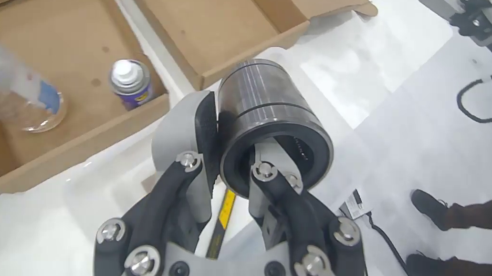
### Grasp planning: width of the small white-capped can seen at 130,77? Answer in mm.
41 mm

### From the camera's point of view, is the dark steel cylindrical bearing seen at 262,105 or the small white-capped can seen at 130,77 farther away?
the small white-capped can

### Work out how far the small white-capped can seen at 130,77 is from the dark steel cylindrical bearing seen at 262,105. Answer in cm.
17.5 cm

